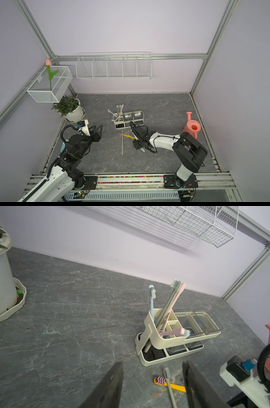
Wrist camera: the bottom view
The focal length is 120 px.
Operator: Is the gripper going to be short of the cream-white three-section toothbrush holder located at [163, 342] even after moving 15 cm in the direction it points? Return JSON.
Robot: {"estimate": false}
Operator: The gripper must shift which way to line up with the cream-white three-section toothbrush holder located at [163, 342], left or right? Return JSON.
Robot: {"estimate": "right"}
